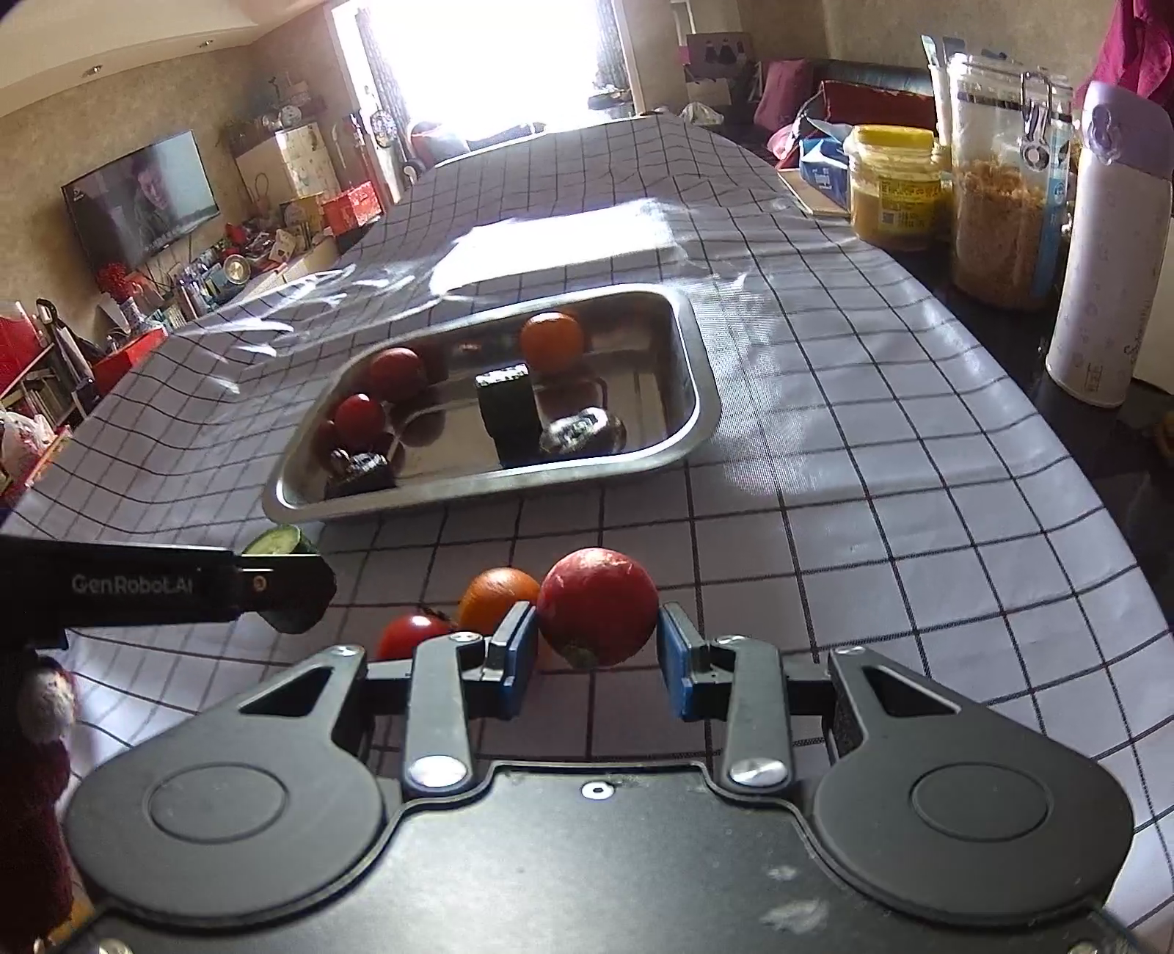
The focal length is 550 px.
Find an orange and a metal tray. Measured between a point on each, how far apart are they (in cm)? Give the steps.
Orange: at (495, 591), depth ≈ 17.8 cm
Metal tray: at (646, 365), depth ≈ 33.5 cm
Difference across the image ≈ 12.5 cm
Depth difference = 33.5 - 17.8 = 15.7 cm
Straight-line distance = √(difference across the image² + depth difference²) = √(12.5² + 15.7²) = 20.1 cm
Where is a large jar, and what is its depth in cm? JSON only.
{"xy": [894, 170], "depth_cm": 35.7}
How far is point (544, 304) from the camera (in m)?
0.360
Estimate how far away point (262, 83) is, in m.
2.890
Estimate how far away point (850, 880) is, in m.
0.037
